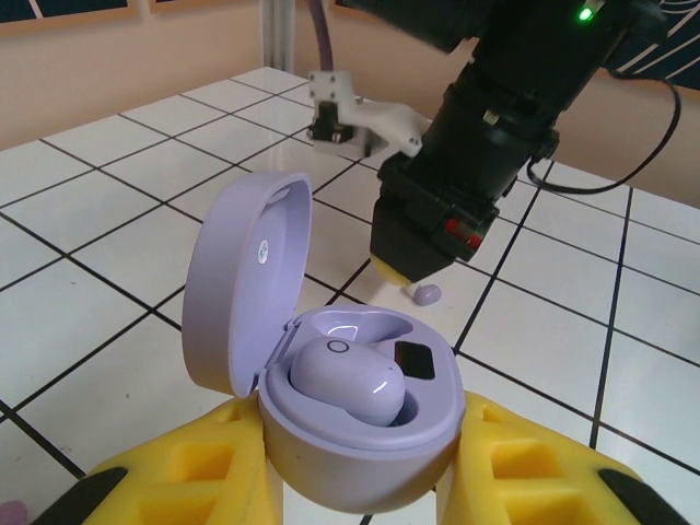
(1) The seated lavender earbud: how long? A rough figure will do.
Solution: 2 cm
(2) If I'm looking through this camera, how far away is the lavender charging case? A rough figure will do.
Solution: 7 cm
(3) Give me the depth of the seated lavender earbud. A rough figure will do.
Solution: 7 cm
